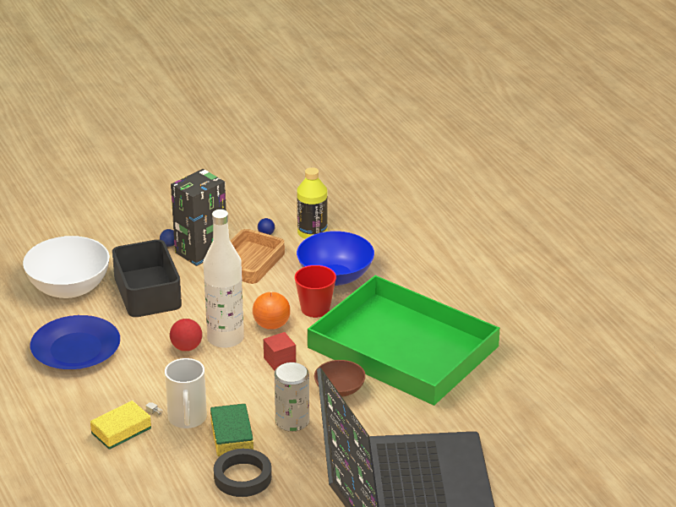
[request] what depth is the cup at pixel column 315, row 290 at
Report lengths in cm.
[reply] 352cm
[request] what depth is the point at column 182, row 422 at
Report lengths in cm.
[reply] 327cm
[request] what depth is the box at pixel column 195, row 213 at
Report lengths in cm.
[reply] 365cm
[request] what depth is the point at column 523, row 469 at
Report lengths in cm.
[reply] 318cm
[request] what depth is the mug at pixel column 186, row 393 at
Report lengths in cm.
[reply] 321cm
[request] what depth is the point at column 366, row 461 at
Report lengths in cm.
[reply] 314cm
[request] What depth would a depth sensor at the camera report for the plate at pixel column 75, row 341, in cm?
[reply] 350cm
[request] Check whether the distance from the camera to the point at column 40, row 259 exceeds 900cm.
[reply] No
